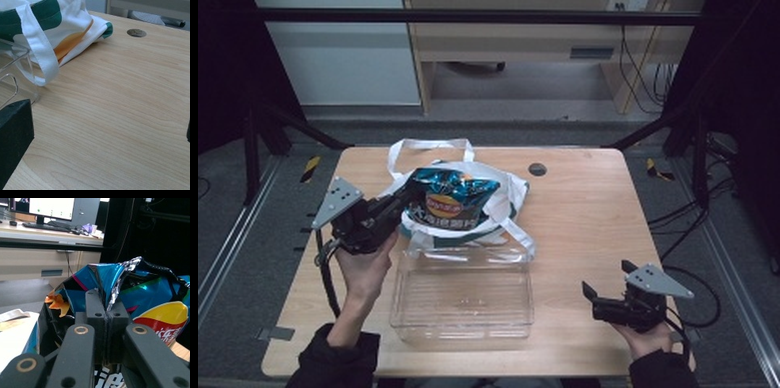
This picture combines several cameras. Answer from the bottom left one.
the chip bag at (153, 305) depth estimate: 12.8 centimeters.
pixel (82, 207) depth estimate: 407.9 centimeters.
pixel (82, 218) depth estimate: 414.0 centimeters.
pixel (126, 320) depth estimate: 8.2 centimeters.
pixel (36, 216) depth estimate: 160.4 centimeters.
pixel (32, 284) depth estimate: 206.6 centimeters.
